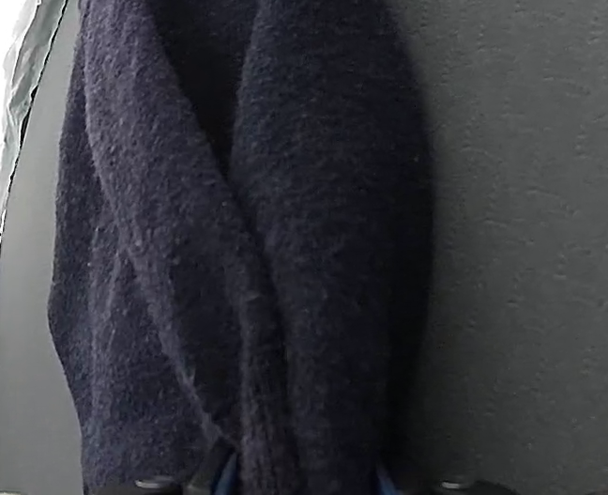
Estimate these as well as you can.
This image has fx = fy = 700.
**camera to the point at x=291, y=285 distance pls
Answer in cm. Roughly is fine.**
13 cm.

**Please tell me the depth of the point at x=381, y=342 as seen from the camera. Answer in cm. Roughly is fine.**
13 cm.

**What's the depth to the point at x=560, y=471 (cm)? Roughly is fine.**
12 cm.

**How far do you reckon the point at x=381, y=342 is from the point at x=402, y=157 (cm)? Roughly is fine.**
5 cm.

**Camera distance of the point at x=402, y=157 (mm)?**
158 mm.

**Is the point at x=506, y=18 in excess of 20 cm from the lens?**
No.

